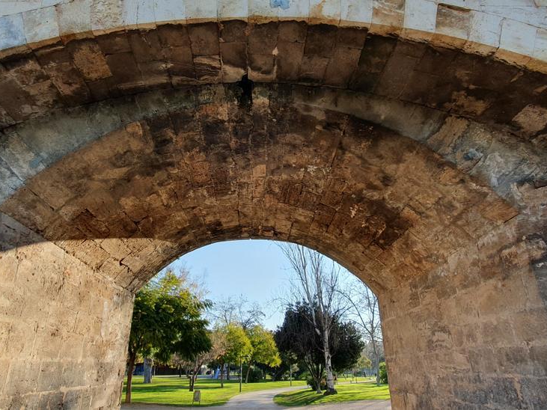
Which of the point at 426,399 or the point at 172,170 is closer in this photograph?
the point at 172,170

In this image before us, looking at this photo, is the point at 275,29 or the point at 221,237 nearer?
the point at 275,29

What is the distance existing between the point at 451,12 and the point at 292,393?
25.8 meters

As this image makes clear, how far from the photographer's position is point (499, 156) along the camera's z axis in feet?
10.9

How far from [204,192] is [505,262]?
2769 millimetres

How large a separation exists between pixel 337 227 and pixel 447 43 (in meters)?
2.62

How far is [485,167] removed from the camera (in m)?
3.31

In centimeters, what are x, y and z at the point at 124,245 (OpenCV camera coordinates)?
(-168, 46, 483)

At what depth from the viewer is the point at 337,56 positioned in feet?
9.88

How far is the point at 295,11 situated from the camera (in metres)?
2.70

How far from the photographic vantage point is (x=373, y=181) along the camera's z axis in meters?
3.94

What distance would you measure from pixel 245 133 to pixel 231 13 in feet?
3.69

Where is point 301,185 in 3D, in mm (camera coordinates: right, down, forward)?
(279, -199, 4389)

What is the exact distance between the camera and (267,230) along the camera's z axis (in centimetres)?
594

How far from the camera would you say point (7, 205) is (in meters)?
3.13

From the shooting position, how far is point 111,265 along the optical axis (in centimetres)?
498

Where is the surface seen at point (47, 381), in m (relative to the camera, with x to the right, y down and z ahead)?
(-2.04, 1.59, 3.84)

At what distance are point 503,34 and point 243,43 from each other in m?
1.65

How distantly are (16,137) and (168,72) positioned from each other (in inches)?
48.7

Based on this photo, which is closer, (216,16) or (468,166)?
(216,16)

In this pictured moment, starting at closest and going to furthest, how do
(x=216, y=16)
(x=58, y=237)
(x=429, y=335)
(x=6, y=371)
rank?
(x=216, y=16), (x=6, y=371), (x=58, y=237), (x=429, y=335)

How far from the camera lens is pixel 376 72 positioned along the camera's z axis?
3.10m

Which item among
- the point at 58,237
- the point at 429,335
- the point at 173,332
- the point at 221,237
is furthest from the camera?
the point at 173,332
